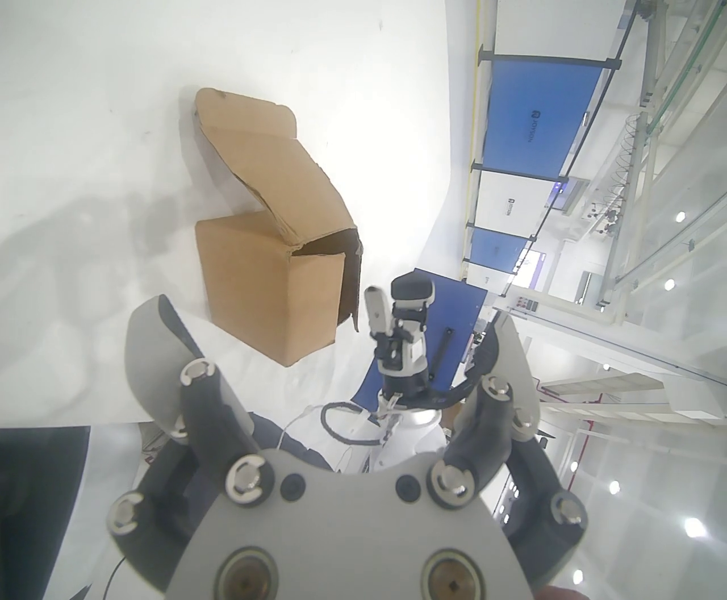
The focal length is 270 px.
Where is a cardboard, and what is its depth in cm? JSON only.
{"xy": [281, 271], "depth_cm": 15.2}
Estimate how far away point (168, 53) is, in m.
0.129
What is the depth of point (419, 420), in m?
0.313
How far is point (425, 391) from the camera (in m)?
0.322
